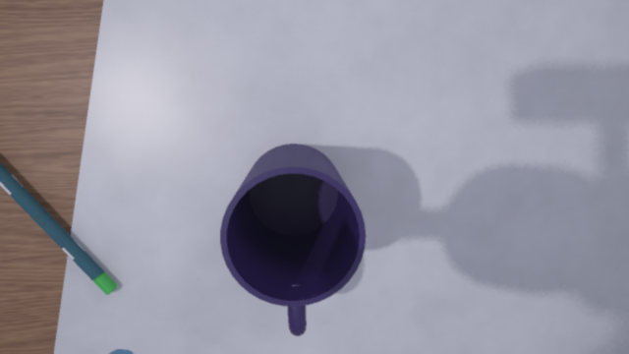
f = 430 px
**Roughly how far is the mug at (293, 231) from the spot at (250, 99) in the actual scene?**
Around 3.8 in

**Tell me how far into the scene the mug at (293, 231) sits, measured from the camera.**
Around 12.1 in

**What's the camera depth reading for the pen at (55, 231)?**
Around 11.6 in

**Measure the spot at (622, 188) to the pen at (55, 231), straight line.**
Around 16.1 in

